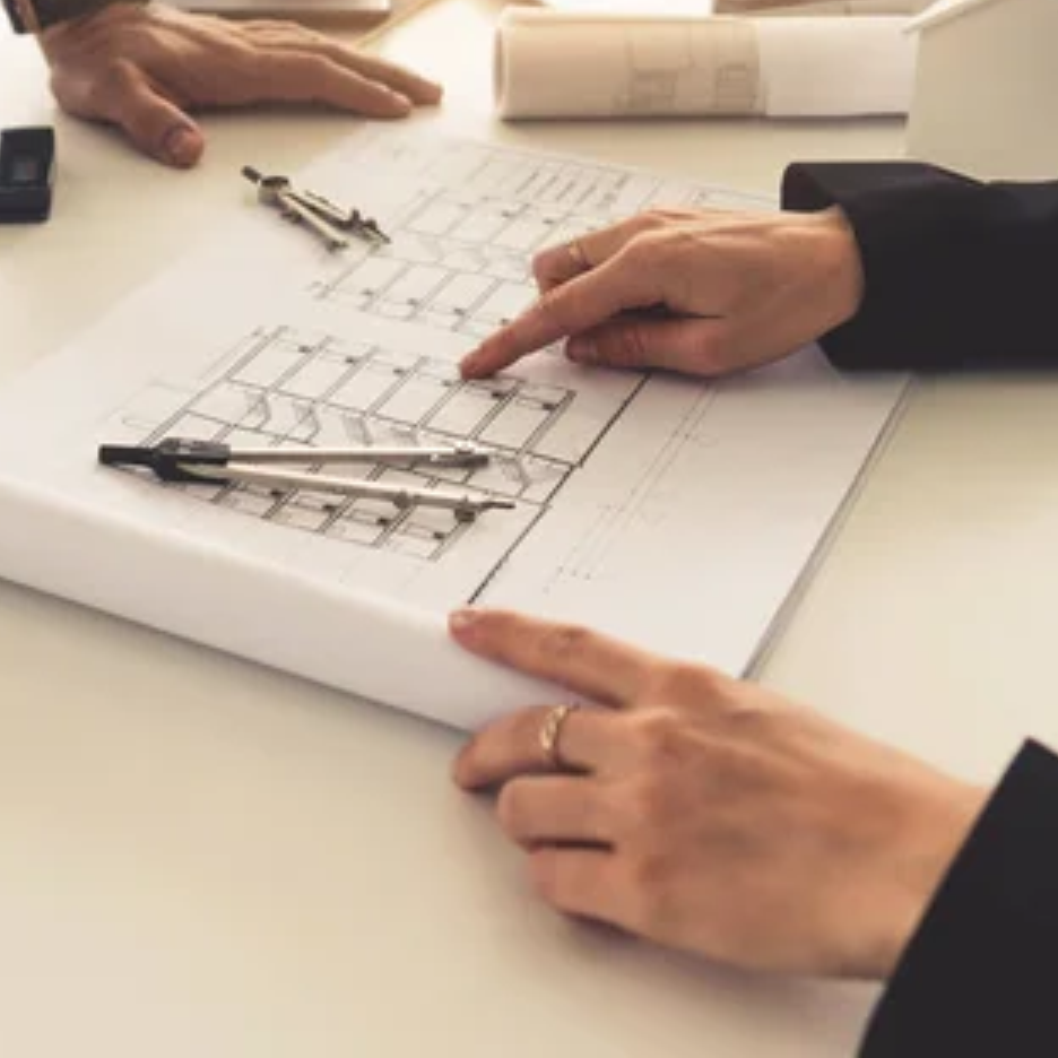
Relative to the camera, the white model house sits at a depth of 124.6 centimetres.
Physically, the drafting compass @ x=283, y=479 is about 14.7 centimetres in length.
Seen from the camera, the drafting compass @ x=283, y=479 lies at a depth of 103.6 centimetres.
